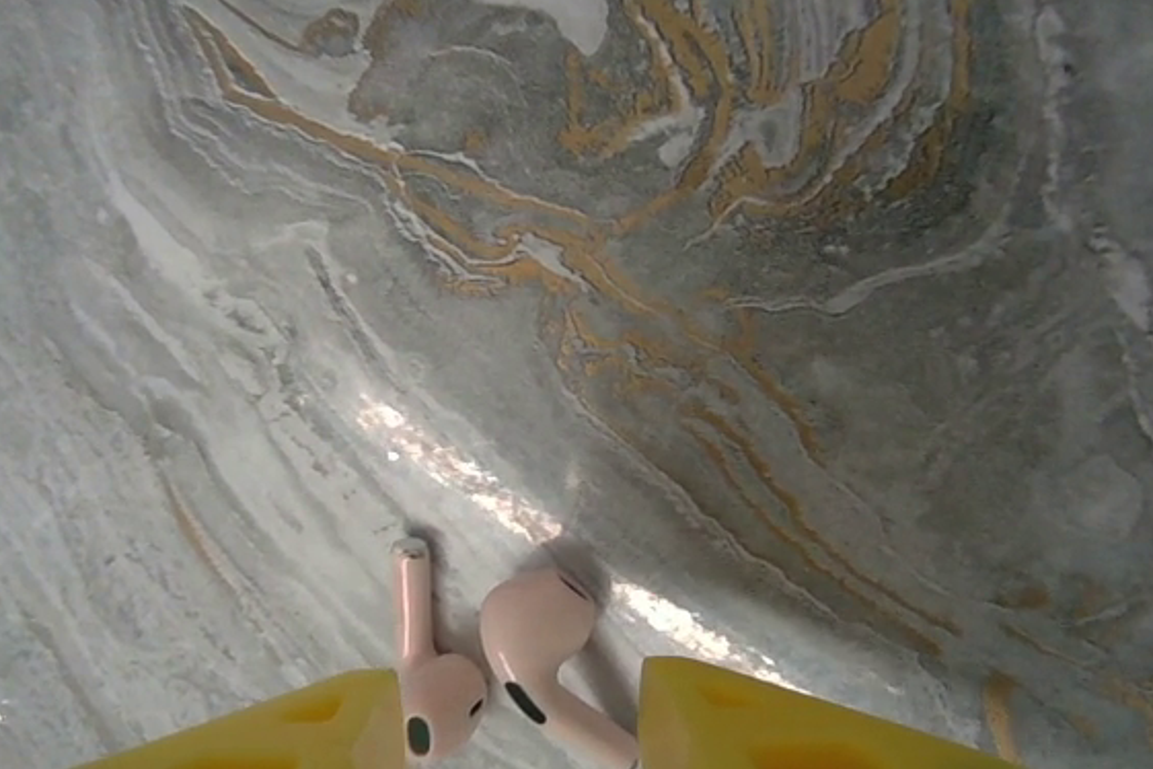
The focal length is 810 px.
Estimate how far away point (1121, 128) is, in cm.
8.2
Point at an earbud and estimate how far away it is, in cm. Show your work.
Position in the image: (537, 619)
Endpoints: (524, 575), (576, 746)
Apparent size = √((576 − 524)² + (746 − 575)²) = 179 px
Actual size ≈ 2.5 cm
Depth = focal length × actual size / apparent size = 810 × 2.5 / 179 = 11.3 cm
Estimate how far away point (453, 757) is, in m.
0.135
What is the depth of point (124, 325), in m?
0.145
